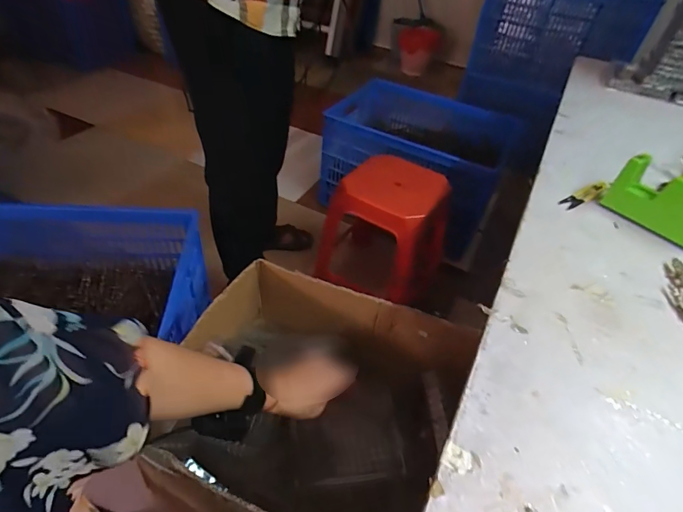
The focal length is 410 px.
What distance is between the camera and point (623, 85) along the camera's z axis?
0.992 m

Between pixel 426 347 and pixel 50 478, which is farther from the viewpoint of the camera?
pixel 426 347

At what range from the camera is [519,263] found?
1.661 feet

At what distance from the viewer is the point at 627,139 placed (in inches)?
31.60

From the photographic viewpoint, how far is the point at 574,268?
509mm

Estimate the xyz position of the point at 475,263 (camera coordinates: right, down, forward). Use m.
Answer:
(0.482, 0.026, 1.476)

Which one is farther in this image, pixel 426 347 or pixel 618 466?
pixel 426 347

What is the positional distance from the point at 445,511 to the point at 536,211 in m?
0.429

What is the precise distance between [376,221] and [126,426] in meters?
0.817

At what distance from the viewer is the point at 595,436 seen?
0.355 meters

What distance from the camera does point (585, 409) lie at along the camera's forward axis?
37.3 centimetres

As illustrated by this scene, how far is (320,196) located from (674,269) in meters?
1.192

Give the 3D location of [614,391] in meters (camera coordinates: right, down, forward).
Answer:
(0.257, 0.128, 0.388)

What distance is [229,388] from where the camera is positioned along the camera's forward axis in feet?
1.553

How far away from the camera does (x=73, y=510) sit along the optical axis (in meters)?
0.342

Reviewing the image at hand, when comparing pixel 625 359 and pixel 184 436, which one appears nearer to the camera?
pixel 625 359

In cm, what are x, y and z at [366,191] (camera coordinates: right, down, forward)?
(6.9, -18.7, 117.9)

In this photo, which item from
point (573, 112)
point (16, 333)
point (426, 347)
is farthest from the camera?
point (573, 112)

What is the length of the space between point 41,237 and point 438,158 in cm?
111.4

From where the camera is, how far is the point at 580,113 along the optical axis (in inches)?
33.70

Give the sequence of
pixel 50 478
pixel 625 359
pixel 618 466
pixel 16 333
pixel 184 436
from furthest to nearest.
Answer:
pixel 184 436 → pixel 625 359 → pixel 618 466 → pixel 50 478 → pixel 16 333

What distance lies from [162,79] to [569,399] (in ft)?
7.784

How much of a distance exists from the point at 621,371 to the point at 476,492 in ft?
0.668
